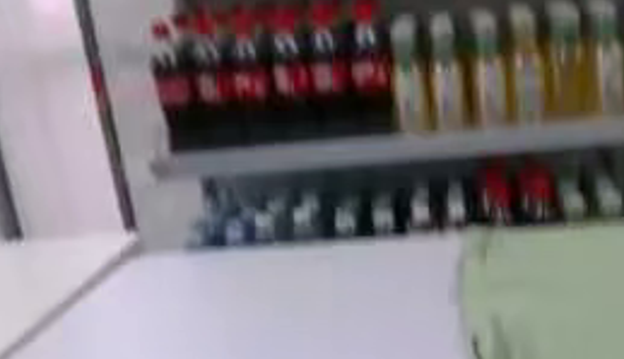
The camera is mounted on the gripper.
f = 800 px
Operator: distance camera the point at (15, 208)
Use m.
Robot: In this image, the depth of the point at (15, 208) is roughly 2.481 m.
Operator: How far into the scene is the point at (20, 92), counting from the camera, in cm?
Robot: From the lens, the point at (20, 92) is about 245.7 cm away.
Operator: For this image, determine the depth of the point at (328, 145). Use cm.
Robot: The depth of the point at (328, 145) is 132.0 cm.
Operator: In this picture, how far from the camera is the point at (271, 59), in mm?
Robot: The point at (271, 59) appears at a camera distance of 1351 mm.
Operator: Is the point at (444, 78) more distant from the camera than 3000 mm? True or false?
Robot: false
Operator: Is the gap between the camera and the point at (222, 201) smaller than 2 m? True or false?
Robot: true
